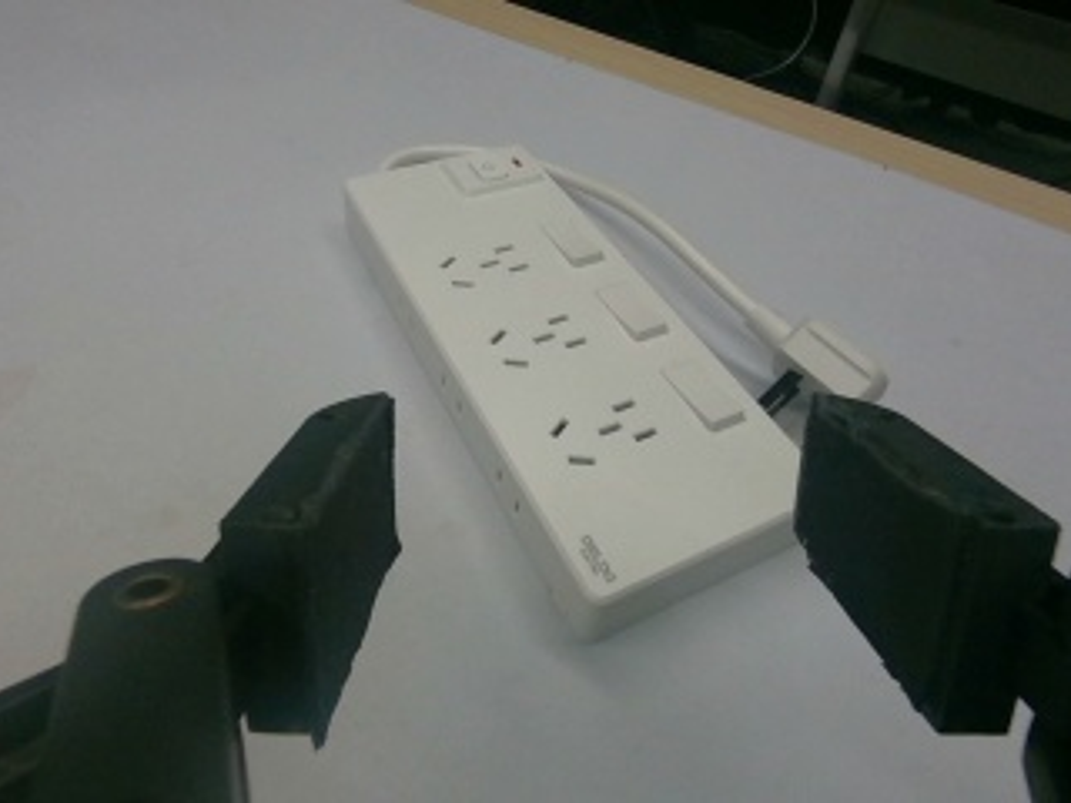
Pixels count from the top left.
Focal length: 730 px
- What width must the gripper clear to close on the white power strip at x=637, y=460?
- About 87 millimeters across.
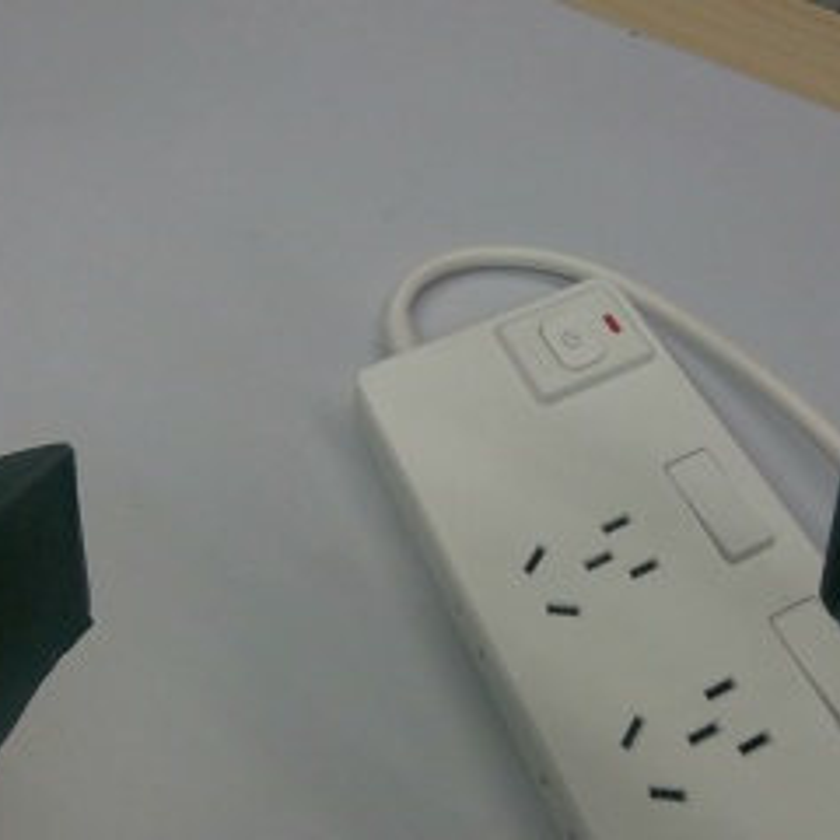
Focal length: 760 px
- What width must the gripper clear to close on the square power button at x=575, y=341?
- About 35 millimeters across.
